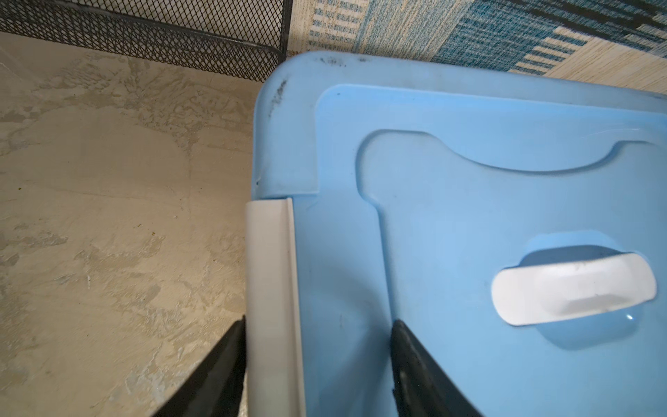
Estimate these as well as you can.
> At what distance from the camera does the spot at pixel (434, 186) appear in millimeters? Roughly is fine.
117
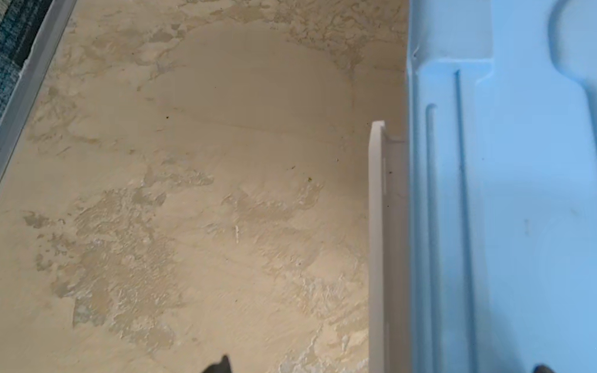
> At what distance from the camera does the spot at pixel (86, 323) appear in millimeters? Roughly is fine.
306
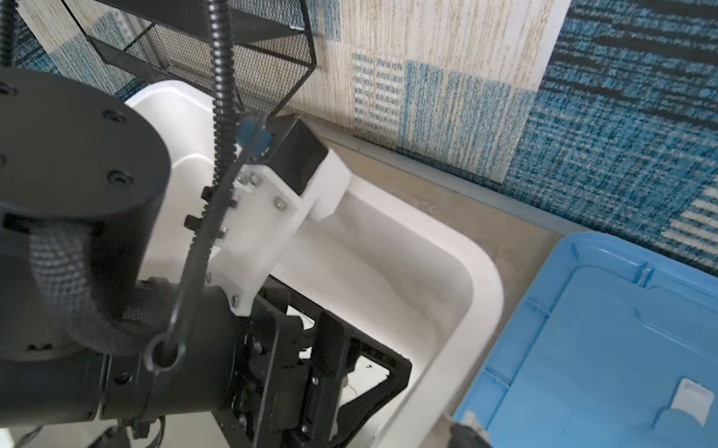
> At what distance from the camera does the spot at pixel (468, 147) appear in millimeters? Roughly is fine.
459
